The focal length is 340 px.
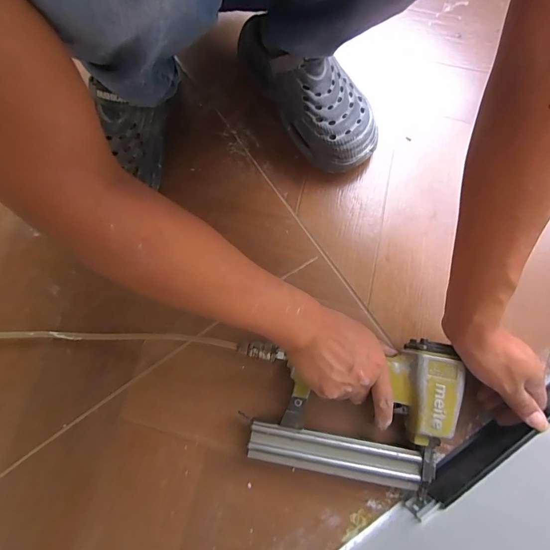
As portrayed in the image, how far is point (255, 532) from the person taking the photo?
0.393 meters

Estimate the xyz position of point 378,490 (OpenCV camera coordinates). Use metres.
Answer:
(0.124, 0.259, 0.403)

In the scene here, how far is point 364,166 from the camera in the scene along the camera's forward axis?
52.6 cm

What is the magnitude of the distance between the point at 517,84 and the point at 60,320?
1.873ft

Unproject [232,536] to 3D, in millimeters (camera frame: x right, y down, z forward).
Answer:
(-50, 305, 392)

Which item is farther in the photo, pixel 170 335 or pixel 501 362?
pixel 170 335

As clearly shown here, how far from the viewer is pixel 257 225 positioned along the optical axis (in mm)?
496

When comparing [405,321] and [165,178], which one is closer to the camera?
[405,321]

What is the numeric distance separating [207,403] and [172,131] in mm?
420

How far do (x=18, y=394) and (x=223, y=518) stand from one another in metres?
0.310

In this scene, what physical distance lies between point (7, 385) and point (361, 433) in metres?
0.467

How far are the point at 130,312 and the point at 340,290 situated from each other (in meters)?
0.294

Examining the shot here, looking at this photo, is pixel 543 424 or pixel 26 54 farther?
pixel 543 424

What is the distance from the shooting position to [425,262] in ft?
1.564

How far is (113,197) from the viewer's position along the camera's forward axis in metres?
0.225

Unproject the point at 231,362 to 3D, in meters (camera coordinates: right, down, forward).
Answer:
(-0.058, 0.117, 0.450)

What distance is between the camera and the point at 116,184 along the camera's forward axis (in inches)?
9.13

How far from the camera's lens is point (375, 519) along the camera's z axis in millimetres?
393

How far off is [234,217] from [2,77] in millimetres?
355

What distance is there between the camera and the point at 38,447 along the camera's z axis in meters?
0.425

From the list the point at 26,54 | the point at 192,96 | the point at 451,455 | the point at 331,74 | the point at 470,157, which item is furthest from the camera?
the point at 192,96

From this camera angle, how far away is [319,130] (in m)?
0.476

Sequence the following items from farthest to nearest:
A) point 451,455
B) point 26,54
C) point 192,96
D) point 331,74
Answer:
point 192,96
point 331,74
point 451,455
point 26,54
